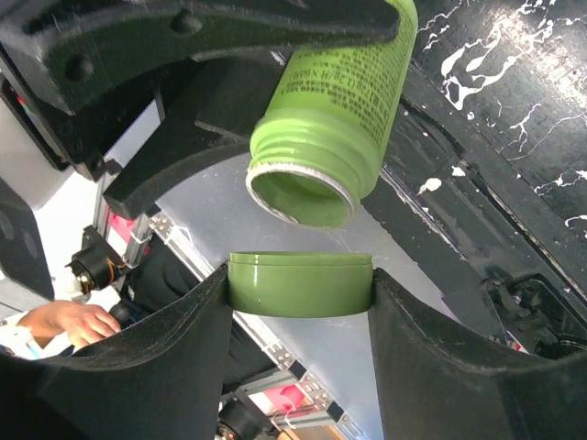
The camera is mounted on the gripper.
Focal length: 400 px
fingertips to the bright green cap at (300,285) under 0.018 m?
No.

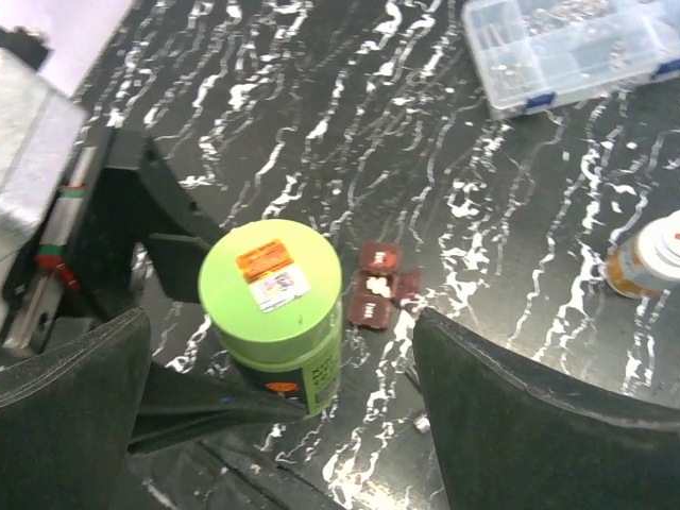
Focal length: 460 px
fingertips to the white cap at (669,253) under 0.2 m?
No.

